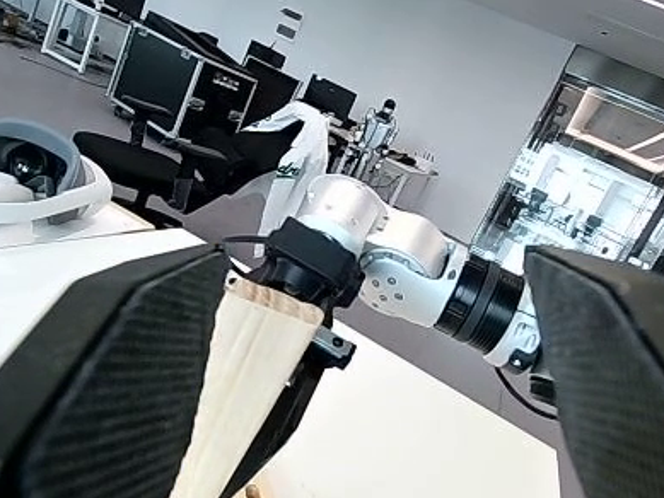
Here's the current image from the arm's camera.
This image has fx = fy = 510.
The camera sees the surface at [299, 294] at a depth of 10.3 in.
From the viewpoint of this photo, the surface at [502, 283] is 13.2 in away.
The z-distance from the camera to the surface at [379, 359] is 29.7 in.
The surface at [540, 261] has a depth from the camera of 3.4 in.
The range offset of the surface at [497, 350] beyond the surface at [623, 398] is 11.0 in.
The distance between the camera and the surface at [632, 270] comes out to 2.8 in.
